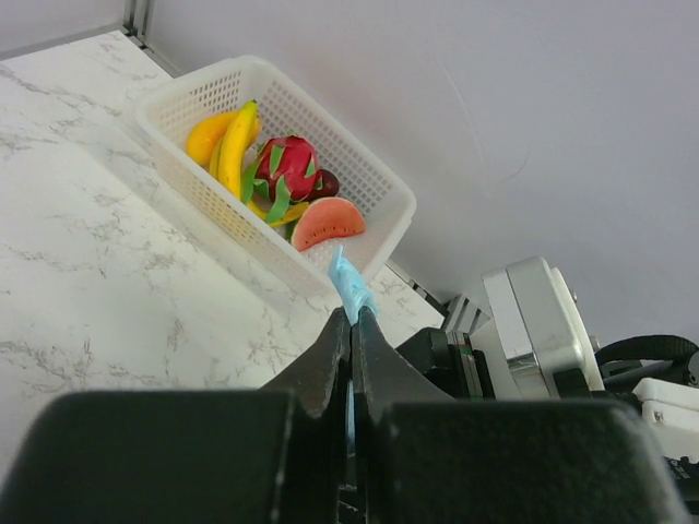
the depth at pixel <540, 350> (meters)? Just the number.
0.142

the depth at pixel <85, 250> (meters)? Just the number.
0.484

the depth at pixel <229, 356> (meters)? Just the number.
0.510

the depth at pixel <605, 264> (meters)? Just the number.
0.611

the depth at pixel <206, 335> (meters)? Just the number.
0.508

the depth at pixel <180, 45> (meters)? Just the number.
0.714

